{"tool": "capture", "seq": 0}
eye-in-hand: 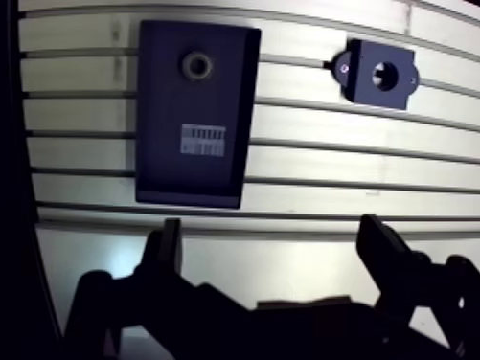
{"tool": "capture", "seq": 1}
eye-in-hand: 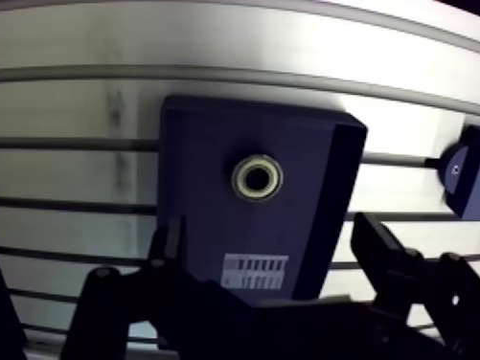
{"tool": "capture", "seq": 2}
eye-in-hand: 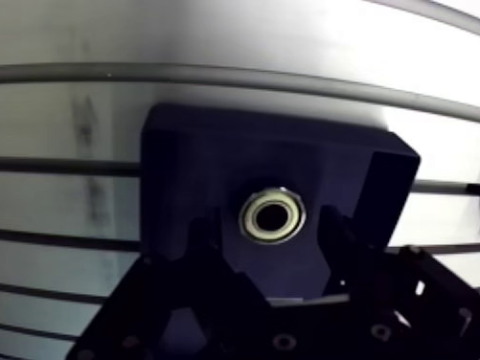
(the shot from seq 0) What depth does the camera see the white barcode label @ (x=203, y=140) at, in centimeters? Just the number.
42.5
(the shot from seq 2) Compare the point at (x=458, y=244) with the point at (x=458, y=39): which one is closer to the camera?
point at (x=458, y=39)
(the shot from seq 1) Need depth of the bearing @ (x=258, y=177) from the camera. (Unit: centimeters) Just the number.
24.6
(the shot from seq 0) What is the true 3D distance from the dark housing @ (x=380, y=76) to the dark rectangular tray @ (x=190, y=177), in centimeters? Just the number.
26.7
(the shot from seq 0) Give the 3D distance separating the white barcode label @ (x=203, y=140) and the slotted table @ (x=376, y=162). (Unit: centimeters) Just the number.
23.0
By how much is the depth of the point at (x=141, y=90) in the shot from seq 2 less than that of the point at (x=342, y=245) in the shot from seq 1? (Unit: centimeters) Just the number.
13.3
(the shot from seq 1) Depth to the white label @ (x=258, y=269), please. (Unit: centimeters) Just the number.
28.6
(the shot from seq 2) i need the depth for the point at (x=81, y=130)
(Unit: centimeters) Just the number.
16.6
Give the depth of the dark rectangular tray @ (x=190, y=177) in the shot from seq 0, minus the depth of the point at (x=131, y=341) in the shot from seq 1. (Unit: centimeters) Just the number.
11.7
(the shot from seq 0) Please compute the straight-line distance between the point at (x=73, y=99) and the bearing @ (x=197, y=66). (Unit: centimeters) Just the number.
15.2
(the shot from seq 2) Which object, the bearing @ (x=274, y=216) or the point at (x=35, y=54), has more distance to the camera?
bearing @ (x=274, y=216)
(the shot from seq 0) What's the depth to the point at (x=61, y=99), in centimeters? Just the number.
39.3
